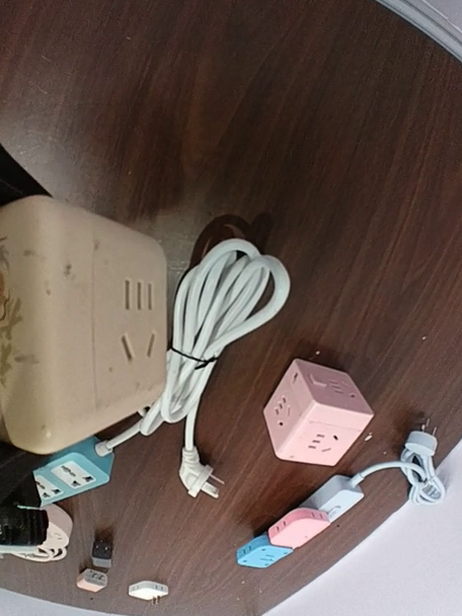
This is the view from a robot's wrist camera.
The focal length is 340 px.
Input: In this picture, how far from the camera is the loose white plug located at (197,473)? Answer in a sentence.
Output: The depth is 29.5 centimeters.
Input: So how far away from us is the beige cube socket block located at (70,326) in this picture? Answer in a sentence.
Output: Its depth is about 6.4 centimeters.
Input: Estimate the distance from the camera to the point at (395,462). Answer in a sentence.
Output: I'd estimate 32.9 centimeters.
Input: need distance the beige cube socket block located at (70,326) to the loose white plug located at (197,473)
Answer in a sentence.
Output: That's roughly 27.6 centimeters.
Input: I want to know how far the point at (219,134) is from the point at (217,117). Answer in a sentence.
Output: My estimate is 1.1 centimeters.
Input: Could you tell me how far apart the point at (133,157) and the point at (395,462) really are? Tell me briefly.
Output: Estimated: 39.0 centimeters.
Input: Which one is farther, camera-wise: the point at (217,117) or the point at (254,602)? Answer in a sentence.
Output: I think the point at (254,602).
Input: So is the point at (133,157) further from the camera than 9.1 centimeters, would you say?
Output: Yep.
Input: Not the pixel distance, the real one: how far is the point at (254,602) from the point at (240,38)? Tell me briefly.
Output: Roughly 90.7 centimeters.
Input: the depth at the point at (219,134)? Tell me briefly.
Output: Approximately 19.8 centimeters.
